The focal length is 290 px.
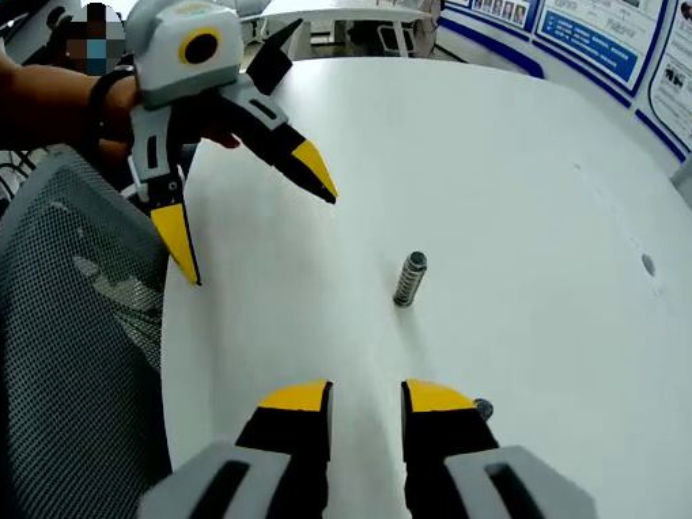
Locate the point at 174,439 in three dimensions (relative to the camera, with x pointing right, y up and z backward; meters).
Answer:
(-0.131, -0.135, -0.156)

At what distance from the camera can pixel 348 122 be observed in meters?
0.378

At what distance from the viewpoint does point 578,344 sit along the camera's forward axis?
0.634 feet

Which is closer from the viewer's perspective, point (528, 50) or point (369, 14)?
point (369, 14)

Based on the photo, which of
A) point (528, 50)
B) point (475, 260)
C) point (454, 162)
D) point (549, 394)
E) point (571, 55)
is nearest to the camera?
point (549, 394)

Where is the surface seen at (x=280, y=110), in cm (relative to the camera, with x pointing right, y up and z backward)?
(-4.9, 10.7, -18.6)

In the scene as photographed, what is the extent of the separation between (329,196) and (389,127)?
0.241 m

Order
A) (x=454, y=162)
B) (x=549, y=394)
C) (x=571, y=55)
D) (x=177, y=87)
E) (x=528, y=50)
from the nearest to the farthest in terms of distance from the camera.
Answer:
(x=177, y=87) < (x=549, y=394) < (x=454, y=162) < (x=571, y=55) < (x=528, y=50)

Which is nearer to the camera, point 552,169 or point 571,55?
point 552,169

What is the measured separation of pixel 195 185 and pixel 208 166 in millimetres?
37

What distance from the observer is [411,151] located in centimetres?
33.9

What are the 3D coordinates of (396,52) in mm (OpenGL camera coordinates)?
(359, 1601, -1777)

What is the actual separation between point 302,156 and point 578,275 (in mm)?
298

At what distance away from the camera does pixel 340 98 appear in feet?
1.403

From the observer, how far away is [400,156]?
0.332 metres

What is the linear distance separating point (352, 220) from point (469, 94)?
1.409 ft

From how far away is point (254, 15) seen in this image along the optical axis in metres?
2.609

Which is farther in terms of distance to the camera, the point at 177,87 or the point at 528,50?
the point at 528,50

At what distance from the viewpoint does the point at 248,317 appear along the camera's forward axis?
216mm

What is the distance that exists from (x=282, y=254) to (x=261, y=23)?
13.868 ft

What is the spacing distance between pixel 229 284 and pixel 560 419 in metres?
0.302

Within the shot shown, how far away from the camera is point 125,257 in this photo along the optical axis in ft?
0.713

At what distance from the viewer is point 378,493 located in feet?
0.467
